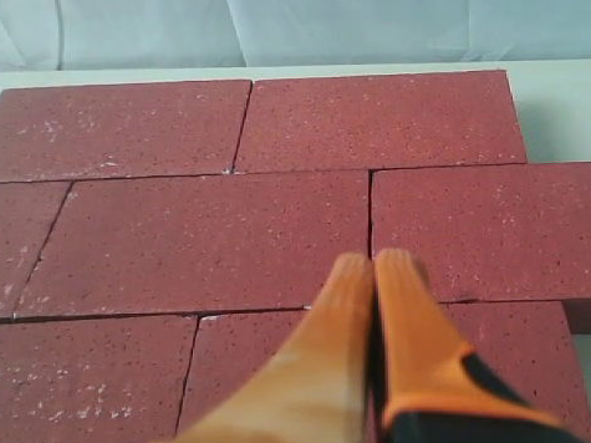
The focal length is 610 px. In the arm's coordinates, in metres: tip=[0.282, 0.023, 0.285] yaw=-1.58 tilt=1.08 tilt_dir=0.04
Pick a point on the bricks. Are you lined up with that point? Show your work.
Bricks: at (208, 234)
Where the gripper would land if it went straight down: below the picture
Gap right in the picture ≈ -0.145 m
Gap up in the picture ≈ 0.188 m
Picture right, in the arm's axes = (cos(yaw), sin(yaw)) = (cos(-1.58), sin(-1.58)) = (-0.009, -1.000)
Picture up, in the arm's axes = (-sin(yaw), cos(yaw)) = (1.000, -0.009)
Move = gap right × picture right + gap up × picture up = -0.145 × (-0.009, -1.000) + 0.188 × (1.000, -0.009) = (0.189, 0.143) m
Target = tip + move = (0.282, 0.023) + (0.189, 0.143) = (0.471, 0.166) m
Distance to move = √(0.189² + 0.143²) = 0.237 m
Lined up (within 0.02 m)? 0.237 ≥ 0.02, so no
